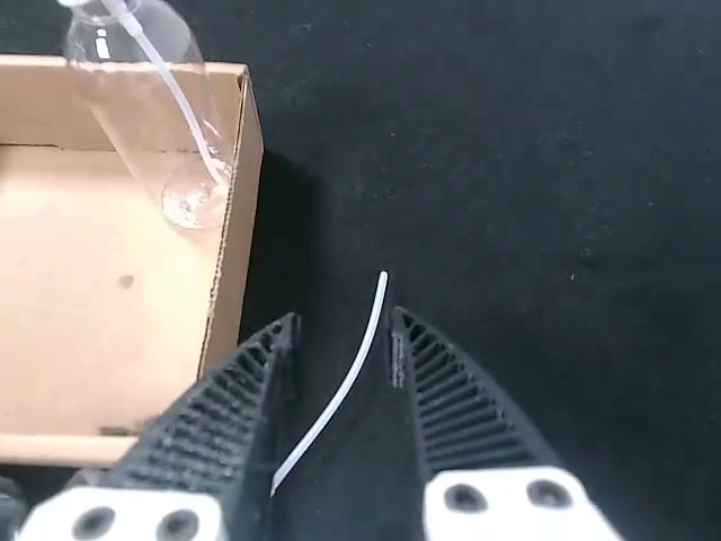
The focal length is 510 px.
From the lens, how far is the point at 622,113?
252mm

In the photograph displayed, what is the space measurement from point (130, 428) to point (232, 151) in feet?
0.37

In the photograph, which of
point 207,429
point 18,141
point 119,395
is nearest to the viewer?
point 207,429

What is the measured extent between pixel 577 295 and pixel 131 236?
0.20 meters

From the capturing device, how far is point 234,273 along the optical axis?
0.643ft

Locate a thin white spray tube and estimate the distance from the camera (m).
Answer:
(350,372), 0.201 m

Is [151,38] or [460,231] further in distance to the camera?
[460,231]

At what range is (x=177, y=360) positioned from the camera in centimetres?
20.5

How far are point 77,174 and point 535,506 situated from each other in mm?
247

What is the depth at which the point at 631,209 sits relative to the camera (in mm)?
229

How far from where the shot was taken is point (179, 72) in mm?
160

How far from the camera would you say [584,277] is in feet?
0.70

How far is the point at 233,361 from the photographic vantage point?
111 mm

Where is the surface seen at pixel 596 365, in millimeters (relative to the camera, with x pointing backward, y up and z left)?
(-199, -39, -94)

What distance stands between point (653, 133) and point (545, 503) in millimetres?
225

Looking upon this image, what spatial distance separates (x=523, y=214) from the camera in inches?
9.02

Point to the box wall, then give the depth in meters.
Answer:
(230, 237), 0.189 meters

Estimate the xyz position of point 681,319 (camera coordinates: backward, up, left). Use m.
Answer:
(-0.206, -0.022, -0.131)

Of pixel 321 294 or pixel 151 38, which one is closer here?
pixel 151 38
